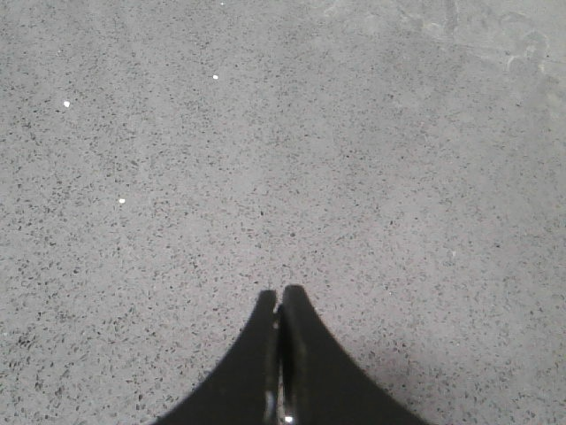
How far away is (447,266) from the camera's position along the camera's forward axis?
302mm

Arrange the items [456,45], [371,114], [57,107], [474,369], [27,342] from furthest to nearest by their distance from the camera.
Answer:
[456,45]
[371,114]
[57,107]
[474,369]
[27,342]

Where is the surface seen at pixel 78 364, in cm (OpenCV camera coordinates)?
(-10.9, 8.8, 23.8)

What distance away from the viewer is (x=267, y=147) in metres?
0.343

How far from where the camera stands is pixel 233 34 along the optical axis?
418 millimetres

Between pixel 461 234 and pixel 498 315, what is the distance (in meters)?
0.061

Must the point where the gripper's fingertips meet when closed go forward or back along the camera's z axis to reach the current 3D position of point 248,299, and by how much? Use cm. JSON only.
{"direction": "forward", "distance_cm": 15.4}

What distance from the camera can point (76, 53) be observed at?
1.235 ft

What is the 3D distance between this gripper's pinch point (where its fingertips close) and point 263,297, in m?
0.016

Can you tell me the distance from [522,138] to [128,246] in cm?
33.7

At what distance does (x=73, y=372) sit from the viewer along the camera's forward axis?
0.236 m

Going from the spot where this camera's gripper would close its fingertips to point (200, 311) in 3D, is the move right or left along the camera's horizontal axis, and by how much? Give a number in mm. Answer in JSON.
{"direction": "left", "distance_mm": 51}

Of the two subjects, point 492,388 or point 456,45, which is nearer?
point 492,388

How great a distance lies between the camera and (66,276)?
26.4 centimetres

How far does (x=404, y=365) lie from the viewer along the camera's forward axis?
260 mm

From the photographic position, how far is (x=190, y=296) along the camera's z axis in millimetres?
267

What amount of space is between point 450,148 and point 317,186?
4.97 inches

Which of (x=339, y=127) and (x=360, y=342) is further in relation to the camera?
(x=339, y=127)

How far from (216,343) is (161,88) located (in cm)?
21.9

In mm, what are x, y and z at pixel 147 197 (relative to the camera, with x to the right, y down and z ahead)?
(-92, -3, 303)

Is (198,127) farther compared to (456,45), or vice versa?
(456,45)

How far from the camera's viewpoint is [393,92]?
1.307 feet

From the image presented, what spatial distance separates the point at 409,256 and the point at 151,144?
0.674ft

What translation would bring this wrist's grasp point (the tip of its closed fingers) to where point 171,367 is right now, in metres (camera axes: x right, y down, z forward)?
(-0.063, 0.059, 0.127)

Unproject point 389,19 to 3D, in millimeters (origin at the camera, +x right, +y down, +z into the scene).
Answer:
(116, -192, 464)

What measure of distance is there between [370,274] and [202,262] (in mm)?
111

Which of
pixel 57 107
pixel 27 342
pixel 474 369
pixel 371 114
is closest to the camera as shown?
pixel 27 342
